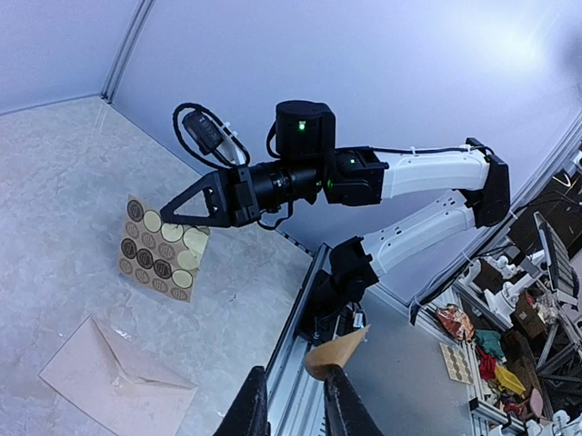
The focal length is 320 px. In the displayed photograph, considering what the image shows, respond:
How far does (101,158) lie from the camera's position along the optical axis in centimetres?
55.2

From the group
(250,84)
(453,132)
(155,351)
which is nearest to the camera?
(155,351)

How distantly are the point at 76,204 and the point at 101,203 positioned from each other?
0.151ft

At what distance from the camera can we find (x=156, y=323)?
1.265 ft

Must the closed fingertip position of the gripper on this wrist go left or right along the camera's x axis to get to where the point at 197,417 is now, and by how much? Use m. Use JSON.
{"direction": "left", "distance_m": 0.113}

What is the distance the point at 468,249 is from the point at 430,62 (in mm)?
434

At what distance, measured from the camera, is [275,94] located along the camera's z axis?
67.8 cm

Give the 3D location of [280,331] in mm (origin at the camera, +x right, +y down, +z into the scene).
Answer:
(-19, 185, 503)

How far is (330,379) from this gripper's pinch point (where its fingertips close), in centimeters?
1.7

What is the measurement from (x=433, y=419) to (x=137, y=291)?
58.9cm

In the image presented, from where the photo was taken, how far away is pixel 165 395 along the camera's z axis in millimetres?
317

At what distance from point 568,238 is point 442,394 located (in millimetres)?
4224

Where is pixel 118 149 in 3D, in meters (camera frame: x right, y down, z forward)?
(-0.368, -0.147, 0.605)

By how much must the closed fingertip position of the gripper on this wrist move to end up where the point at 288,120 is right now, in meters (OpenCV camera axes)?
(-0.005, -0.161, 0.256)

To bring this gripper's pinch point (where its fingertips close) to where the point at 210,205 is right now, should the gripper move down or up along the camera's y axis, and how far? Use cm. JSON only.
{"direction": "up", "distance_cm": 6.5}

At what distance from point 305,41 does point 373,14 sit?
15.7cm

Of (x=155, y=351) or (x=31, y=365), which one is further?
(x=155, y=351)

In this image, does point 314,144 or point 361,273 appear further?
point 361,273

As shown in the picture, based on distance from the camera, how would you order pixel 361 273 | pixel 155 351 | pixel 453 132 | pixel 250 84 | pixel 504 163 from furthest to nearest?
1. pixel 250 84
2. pixel 453 132
3. pixel 361 273
4. pixel 504 163
5. pixel 155 351

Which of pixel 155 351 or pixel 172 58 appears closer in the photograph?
pixel 155 351

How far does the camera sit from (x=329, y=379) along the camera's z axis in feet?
0.269

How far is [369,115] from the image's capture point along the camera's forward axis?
0.645 meters

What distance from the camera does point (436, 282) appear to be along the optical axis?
74.5 centimetres

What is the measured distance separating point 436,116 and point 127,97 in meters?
0.792

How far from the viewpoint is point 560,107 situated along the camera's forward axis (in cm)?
50.7

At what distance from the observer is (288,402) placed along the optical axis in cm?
40.3

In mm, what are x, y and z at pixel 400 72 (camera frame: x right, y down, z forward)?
(223, -302, 590)
